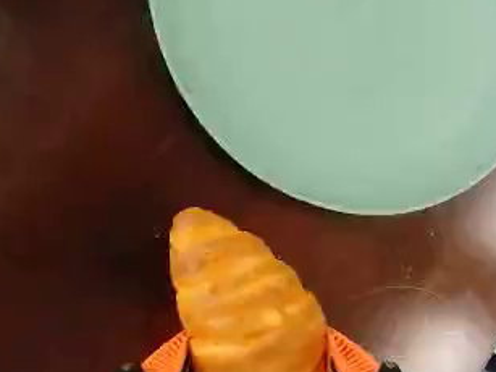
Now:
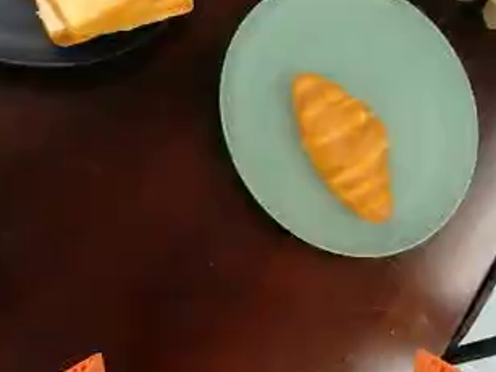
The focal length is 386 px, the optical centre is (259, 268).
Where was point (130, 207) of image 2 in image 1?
[33, 160]
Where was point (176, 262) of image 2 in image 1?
[108, 236]
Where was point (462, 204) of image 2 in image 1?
out of view
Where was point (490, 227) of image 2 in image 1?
out of view
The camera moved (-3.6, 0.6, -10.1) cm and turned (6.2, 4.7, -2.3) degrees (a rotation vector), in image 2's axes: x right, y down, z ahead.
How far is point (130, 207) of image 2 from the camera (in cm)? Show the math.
Same point in image 1: (33, 160)
Lens distortion: small
Without the rotation = (33, 160) rotated by (-6.2, -4.7, 2.3) degrees = (-1, 190)
Parallax in x = -1 - 130 = -131 px
Pixels from centre = -1 - 259 = -260 px
Depth = (focal length * move right - pixels from centre * move ahead) / parallax = (386 * (-3.6) - (-260) * (-10.1)) / (-131) = (-1389.6 - 2626) / (-131) = -4015.6 / (-131) = 30.7 cm
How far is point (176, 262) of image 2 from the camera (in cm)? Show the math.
Same point in image 1: (108, 236)
Lens distortion: small
Without the rotation = (108, 236) rotated by (-6.2, -4.7, 2.3) degrees = (72, 271)
Parallax in x = 72 - 176 = -104 px
Pixels from centre = 72 - 259 = -187 px
Depth = (focal length * move right - pixels from centre * move ahead) / parallax = (386 * (-3.6) - (-187) * (-10.1)) / (-104) = (-1389.6 - 1888.7) / (-104) = -3278.3 / (-104) = 31.5 cm
